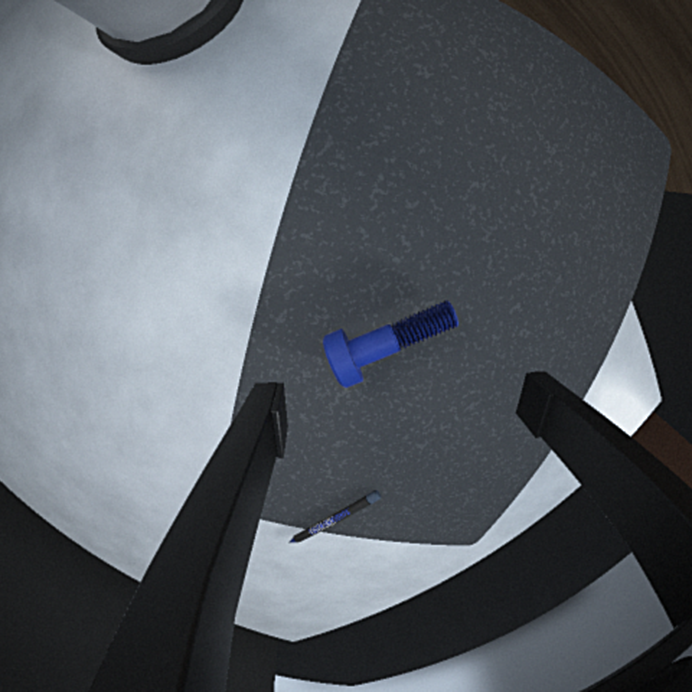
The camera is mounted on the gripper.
**Distance from the end of the fingers to the pen, please.
1) 16 cm
2) 10 cm**
1

**How much should the hand move in the plane at right angles to the fingers to point right at the bolt?**
1 cm left / 1 cm up.

**What's the left-right separation from the fingertips to point (489, 55)?
1) 6 cm left
2) 6 cm right**
2

**to point at point (355, 430) how must the gripper move in left right and up down
1) 2 cm left / 6 cm down
2) 2 cm left / 6 cm up**
1

**What lateral offset do the fingertips have to make up to be aligned with point (263, 32)?
1) 7 cm left
2) 7 cm right**
1

**wrist view, how much up or down to line the jaws with point (489, 55)?
1) 18 cm up
2) 18 cm down**
1

**Robot self-check: advance 3 cm in gripper direction; still short of the bolt?
1) Yes
2) No**
1

